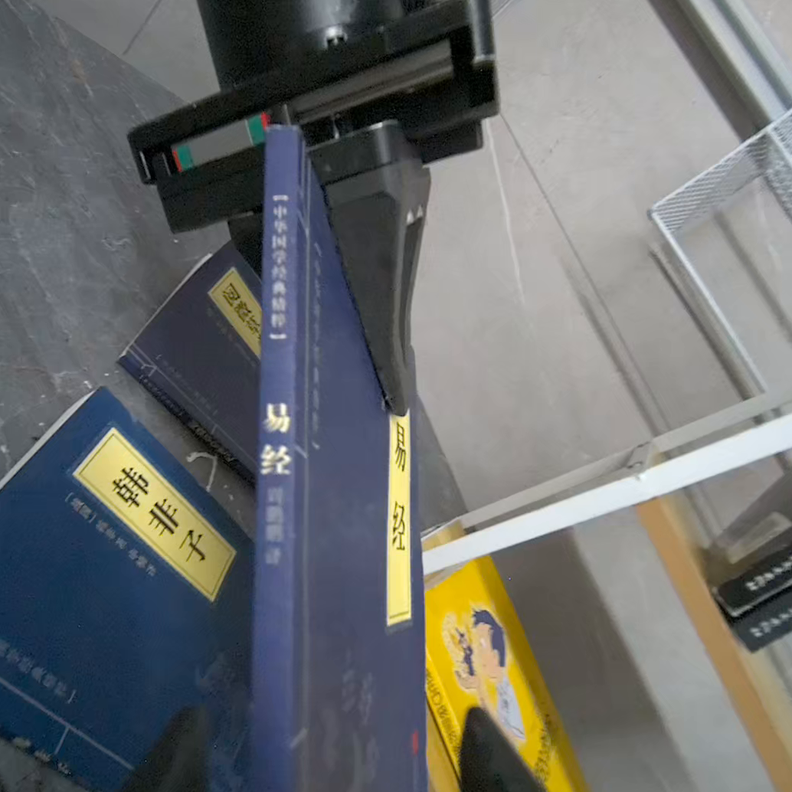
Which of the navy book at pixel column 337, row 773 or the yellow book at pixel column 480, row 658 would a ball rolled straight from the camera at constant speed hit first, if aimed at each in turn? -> The navy book.
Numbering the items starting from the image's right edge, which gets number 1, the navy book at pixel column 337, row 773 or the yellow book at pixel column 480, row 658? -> The yellow book.
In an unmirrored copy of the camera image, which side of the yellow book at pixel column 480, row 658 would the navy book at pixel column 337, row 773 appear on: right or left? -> Left.
